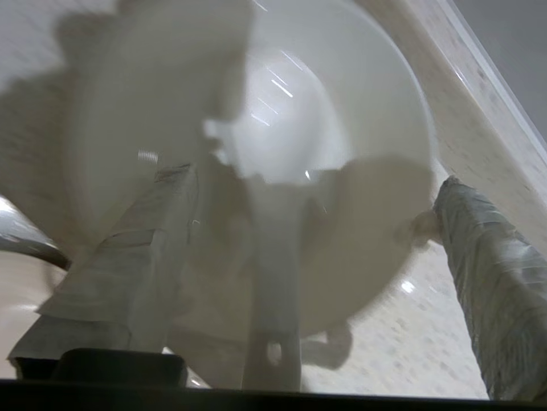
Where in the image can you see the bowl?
(315,115)

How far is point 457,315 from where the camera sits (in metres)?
0.194

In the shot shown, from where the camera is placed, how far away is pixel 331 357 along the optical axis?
0.577 ft

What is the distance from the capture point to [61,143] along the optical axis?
5.69 inches

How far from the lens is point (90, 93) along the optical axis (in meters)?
0.142

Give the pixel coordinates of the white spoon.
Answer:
[269, 273]

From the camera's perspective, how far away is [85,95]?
14.3cm

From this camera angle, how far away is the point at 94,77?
14.3cm
